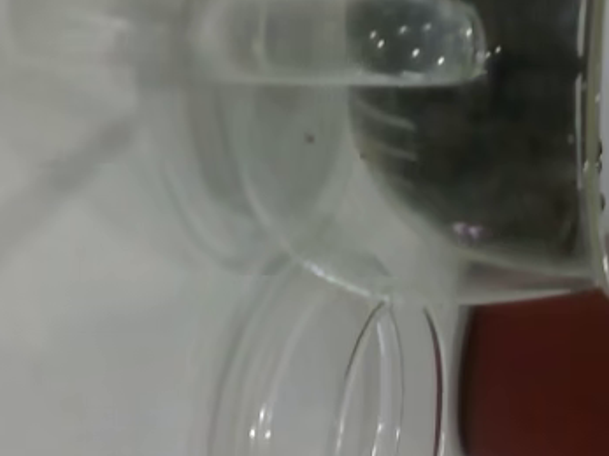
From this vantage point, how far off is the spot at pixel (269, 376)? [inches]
10.1 in
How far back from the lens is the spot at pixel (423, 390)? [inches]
14.0 in
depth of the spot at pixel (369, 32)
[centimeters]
16.9 cm
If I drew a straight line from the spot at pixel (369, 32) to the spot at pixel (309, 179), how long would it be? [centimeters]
9.7 cm
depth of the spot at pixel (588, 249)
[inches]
7.6 in
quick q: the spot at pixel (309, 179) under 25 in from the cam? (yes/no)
yes
